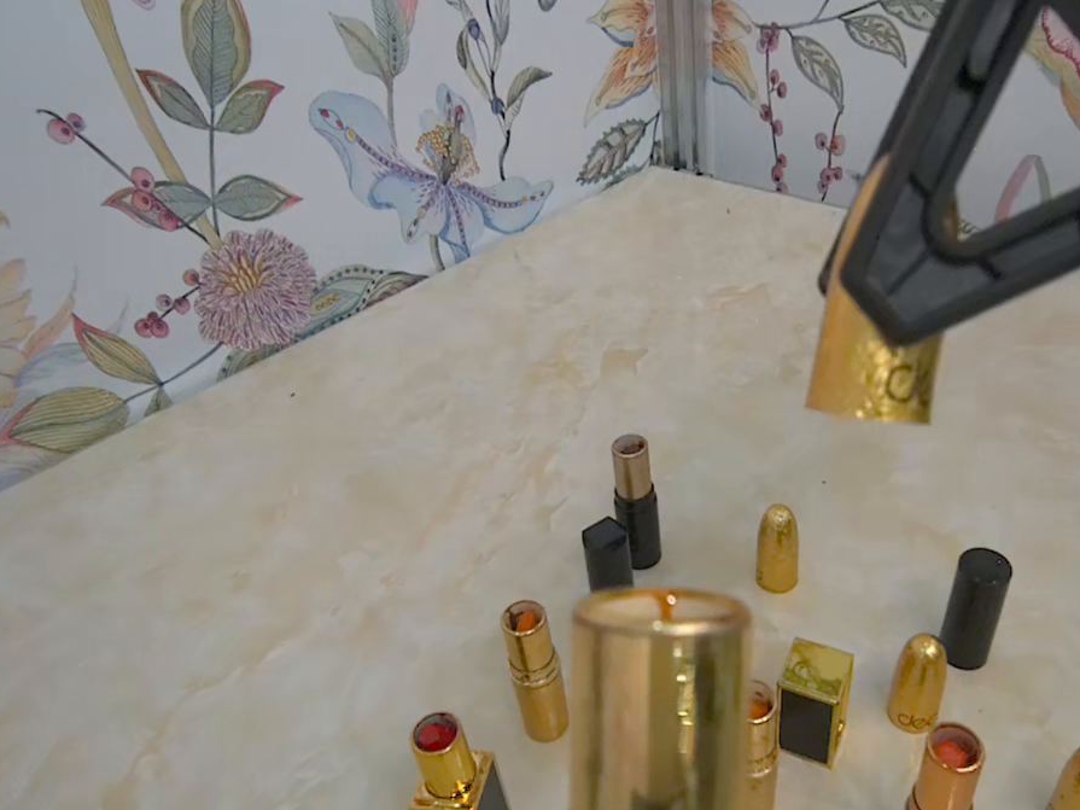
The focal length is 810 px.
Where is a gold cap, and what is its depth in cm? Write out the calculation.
Position in the image: (776, 534)
Edge pixels: (777, 503), (777, 593)
Apparent size = 593 - 503 = 90 px
Actual size ≈ 4.1 cm
Depth = focal length · actual size / apparent size = 810 · 4.1 / 90 = 36.9 cm
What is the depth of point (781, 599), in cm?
37.9
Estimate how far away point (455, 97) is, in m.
0.664
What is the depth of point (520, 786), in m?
0.314
